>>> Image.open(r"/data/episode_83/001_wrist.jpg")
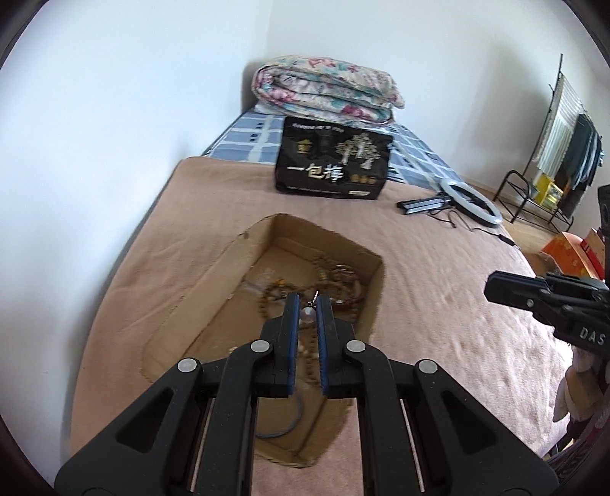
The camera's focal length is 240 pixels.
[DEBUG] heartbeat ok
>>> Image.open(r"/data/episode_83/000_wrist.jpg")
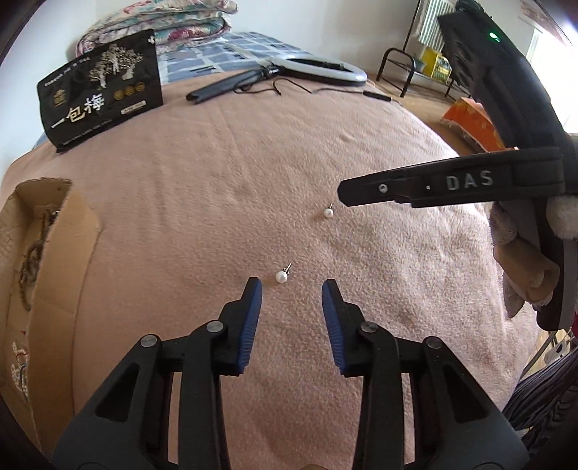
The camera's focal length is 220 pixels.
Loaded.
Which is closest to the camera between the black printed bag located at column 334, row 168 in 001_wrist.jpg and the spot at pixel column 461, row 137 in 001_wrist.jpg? black printed bag located at column 334, row 168 in 001_wrist.jpg
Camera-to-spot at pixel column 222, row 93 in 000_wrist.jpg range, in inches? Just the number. 13.1
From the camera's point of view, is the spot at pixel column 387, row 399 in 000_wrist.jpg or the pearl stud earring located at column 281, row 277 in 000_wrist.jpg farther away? pearl stud earring located at column 281, row 277 in 000_wrist.jpg
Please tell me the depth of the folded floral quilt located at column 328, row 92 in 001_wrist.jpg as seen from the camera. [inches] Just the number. 36.8
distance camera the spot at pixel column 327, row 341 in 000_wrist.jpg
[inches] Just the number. 5.6
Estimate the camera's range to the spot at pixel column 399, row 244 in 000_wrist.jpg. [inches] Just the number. 7.8
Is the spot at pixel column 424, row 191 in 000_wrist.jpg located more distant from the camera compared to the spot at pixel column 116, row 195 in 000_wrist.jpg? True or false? false
